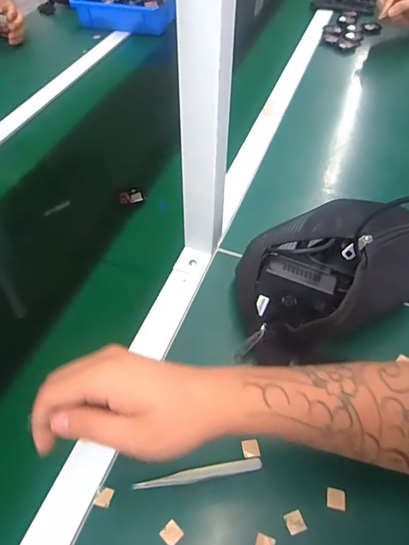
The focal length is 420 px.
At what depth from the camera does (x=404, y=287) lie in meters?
0.50

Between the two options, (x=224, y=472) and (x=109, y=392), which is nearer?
(x=109, y=392)

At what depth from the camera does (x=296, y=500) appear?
0.38m

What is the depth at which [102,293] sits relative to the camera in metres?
0.49

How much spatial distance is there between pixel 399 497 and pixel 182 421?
237 mm

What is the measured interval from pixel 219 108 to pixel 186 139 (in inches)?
2.00

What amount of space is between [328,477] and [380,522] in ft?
0.17

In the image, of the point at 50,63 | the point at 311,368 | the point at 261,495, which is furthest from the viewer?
the point at 50,63

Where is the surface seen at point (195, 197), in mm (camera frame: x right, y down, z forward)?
(-11, -88, 490)

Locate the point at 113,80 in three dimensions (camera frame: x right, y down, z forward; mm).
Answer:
(-207, -438, 945)

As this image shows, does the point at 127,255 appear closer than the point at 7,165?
Yes

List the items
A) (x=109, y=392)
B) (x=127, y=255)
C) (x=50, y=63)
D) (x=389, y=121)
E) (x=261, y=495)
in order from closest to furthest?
1. (x=109, y=392)
2. (x=261, y=495)
3. (x=127, y=255)
4. (x=389, y=121)
5. (x=50, y=63)

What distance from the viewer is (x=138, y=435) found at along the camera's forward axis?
0.27 meters

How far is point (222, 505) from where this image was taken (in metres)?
0.38

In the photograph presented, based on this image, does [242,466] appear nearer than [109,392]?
No

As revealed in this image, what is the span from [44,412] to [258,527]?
0.718 feet

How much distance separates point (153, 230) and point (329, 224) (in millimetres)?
229

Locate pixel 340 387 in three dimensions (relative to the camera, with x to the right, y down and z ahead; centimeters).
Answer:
(10.0, 8.5, 31.8)

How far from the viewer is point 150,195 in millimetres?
635

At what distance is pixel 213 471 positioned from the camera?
0.39 meters

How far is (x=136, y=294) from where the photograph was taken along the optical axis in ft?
1.65

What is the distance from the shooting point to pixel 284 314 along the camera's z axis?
1.481 ft

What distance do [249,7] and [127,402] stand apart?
7.476 ft
